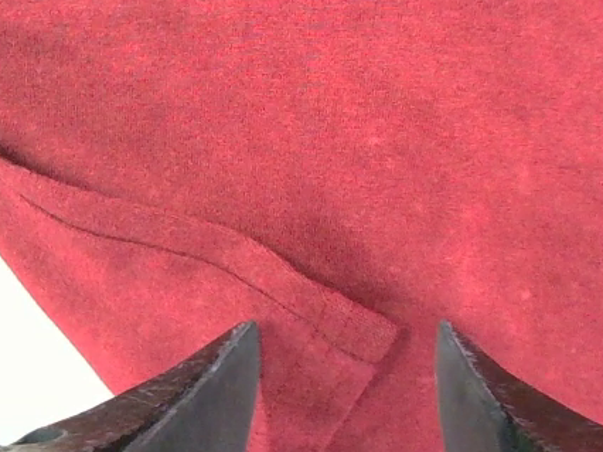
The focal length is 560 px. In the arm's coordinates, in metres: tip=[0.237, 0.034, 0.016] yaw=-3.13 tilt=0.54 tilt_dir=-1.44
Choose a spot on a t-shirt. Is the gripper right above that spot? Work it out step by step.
T-shirt: pixel (354, 139)
Where the gripper would land: (346, 326)
Offset right in the image ≈ 0.003 m
Offset up in the image ≈ 0.051 m
Image right, in the arm's axes = (cos(yaw), sin(yaw)) = (cos(-3.13), sin(-3.13)) = (-1.000, -0.012)
Image up, in the arm's axes = (-sin(yaw), cos(yaw)) = (0.012, -1.000)
Move = offset right * image right + offset up * image up = 0.003 * (-1.000, -0.012) + 0.051 * (0.012, -1.000) = (-0.002, -0.051) m
Target = tip + move = (0.237, 0.034) + (-0.002, -0.051) = (0.235, -0.017) m
Length of the move = sqrt((-0.002)^2 + (-0.051)^2) = 0.051 m
Lined up (within 0.02 m)? 0.051 >= 0.02, so no
